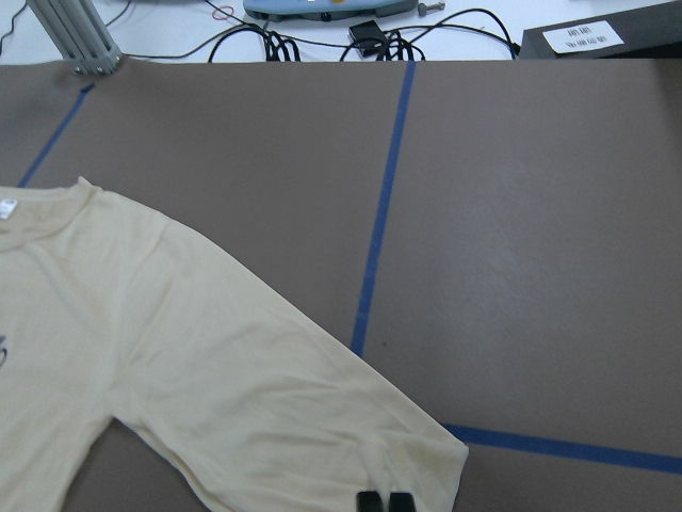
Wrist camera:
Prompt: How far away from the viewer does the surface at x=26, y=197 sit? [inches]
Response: The surface at x=26, y=197 sits about 22.2 inches away.

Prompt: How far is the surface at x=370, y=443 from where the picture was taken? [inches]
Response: Approximately 13.3 inches.

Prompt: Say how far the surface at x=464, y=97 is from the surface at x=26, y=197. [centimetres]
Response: 50.9 centimetres

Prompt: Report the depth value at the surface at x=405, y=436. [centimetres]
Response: 33.6 centimetres.

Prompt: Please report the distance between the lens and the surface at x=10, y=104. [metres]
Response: 0.698 metres from the camera.

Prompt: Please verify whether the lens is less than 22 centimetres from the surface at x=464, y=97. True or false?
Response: false

